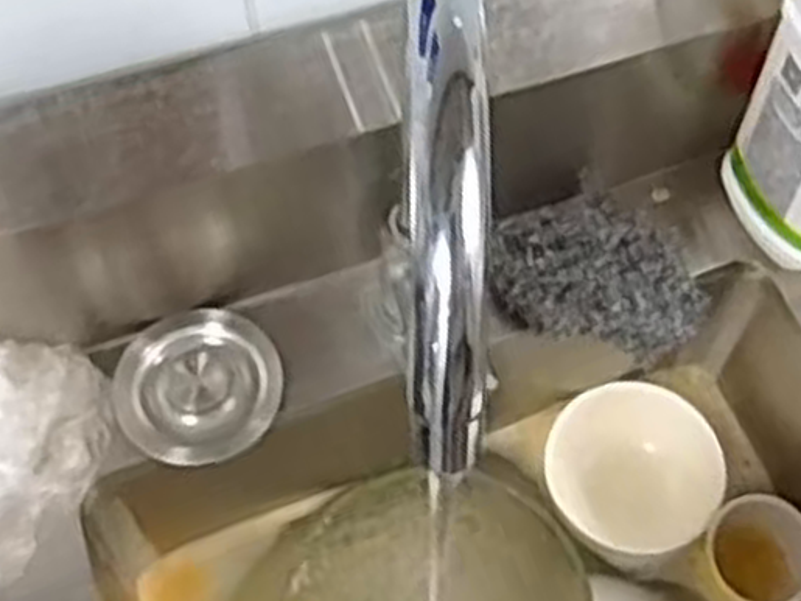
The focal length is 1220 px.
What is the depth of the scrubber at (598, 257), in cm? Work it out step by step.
Edge pixels: (488, 297), (708, 297)
Real size ≈ 12.2 cm
Apparent size = 708 − 488 = 220 px
Distance = focal length × real size ÷ apparent size = 1220 × 12.2 ÷ 220 = 67.7 cm
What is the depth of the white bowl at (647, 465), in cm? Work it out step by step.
Edge pixels: (635, 380), (635, 571)
Real size ≈ 12.4 cm
Apparent size = 571 − 380 = 191 px
Distance = focal length × real size ÷ apparent size = 1220 × 12.4 ÷ 191 = 79.2 cm
